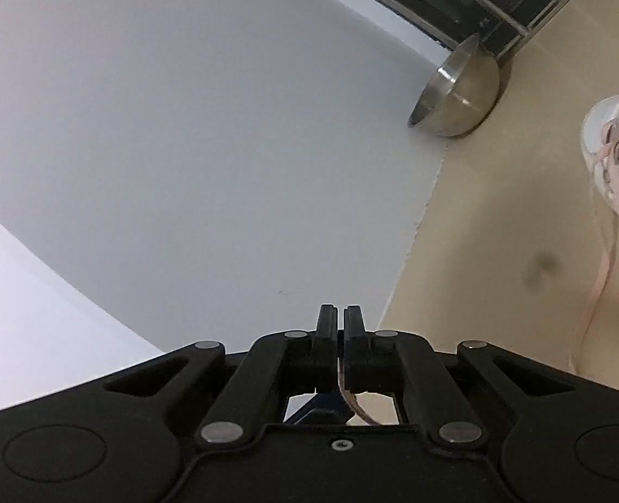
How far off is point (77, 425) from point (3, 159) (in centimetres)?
65.4

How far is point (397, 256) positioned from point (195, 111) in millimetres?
428

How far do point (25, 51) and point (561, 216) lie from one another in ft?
2.889

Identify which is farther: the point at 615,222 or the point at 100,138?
the point at 100,138

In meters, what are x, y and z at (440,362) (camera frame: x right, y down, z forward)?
(0.028, 0.024, 0.083)

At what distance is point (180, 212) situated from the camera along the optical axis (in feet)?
1.927

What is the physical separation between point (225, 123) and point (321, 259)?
281mm

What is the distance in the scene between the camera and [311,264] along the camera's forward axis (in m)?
0.633

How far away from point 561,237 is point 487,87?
43.3 centimetres

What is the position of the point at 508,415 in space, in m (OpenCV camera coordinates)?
(0.034, 0.029, 0.061)

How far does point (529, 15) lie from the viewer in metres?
0.630

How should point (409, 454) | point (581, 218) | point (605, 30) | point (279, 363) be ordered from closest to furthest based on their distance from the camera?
point (409, 454) < point (279, 363) < point (581, 218) < point (605, 30)

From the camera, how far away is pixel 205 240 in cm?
58.9

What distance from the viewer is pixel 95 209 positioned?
0.540 meters

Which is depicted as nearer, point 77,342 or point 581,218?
point 581,218

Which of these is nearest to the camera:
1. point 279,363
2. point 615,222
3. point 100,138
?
point 279,363

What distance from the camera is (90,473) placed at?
45 mm

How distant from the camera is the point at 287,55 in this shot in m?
0.755

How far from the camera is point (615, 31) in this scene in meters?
0.357

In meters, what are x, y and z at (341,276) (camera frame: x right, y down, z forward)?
(0.050, 0.039, 0.644)

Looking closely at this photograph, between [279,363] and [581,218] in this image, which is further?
[581,218]

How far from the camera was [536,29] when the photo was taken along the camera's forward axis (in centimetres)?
62.6

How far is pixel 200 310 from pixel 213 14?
0.599 metres
